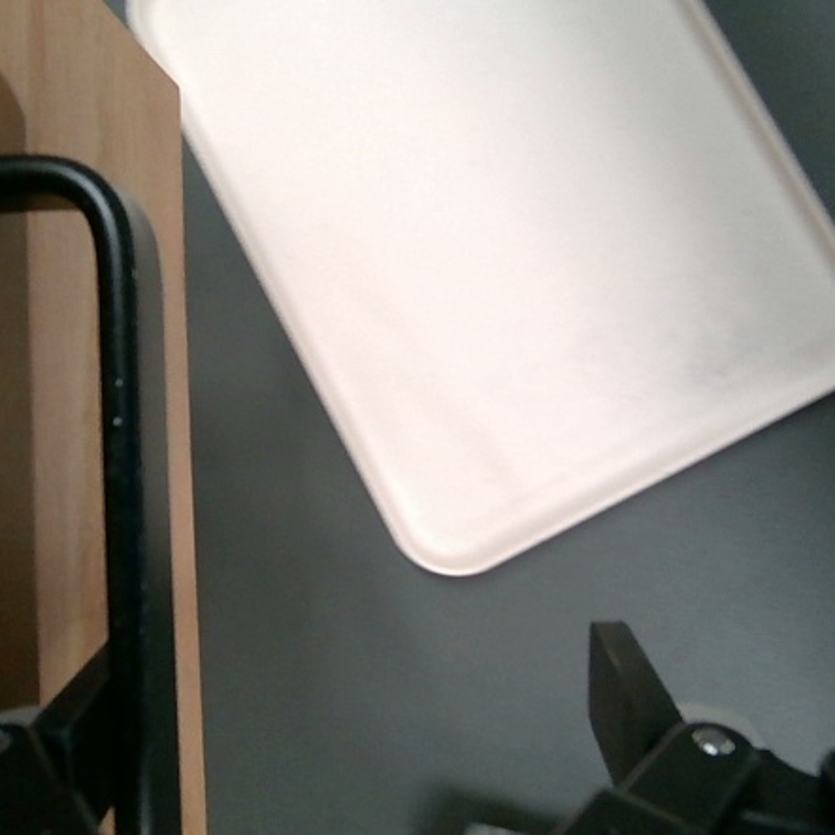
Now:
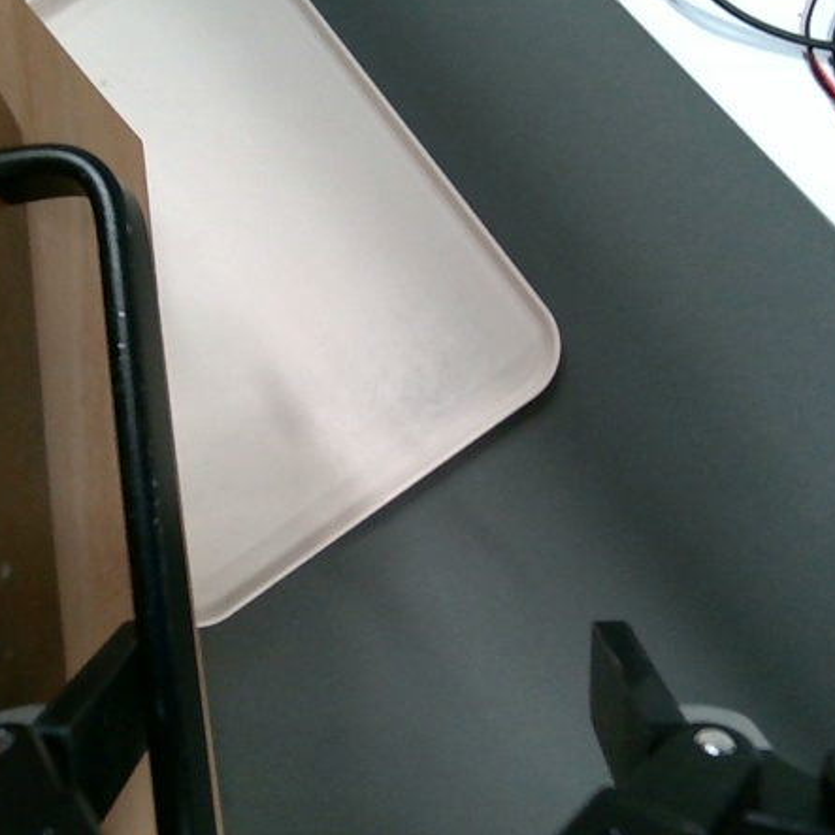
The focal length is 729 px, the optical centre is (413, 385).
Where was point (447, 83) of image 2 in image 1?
[780, 14]
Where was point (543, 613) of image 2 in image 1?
[813, 609]
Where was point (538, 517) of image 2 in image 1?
[821, 509]
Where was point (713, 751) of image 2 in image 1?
on the gripper
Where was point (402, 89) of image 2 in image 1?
[726, 15]
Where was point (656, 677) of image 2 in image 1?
on the gripper
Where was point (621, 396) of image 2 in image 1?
out of view
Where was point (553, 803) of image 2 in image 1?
hidden
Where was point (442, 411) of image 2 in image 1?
[730, 385]
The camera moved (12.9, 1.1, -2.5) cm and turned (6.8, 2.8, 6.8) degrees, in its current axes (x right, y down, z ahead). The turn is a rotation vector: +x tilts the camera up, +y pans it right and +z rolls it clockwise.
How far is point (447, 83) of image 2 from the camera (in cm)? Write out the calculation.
Same point in image 1: (780, 14)
Lens distortion: small
With the camera's turn undone = (780, 14) rotated by (-6.8, -2.8, -6.8) degrees = (681, 88)
Disparity in x = 681 - 447 = 234 px
Pixels from centre = 681 - 413 = 268 px
Depth = (focal length * move right - pixels from centre * move ahead) / disparity = (729 * 12.9 - 268 * (-2.5)) / 234 = (9404.1 - (-670)) / 234 = 10074.1 / 234 = 43.1 cm
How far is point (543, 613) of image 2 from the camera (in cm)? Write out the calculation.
Same point in image 1: (813, 609)
Lens distortion: small
With the camera's turn undone = (813, 609) rotated by (-6.8, -2.8, -6.8) degrees = (812, 651)
Disparity in x = 812 - 543 = 269 px
Pixels from centre = 812 - 413 = 399 px
Depth = (focal length * move right - pixels from centre * move ahead) / disparity = (729 * 12.9 - 399 * (-2.5)) / 269 = (9404.1 - (-997.5)) / 269 = 10401.6 / 269 = 38.7 cm
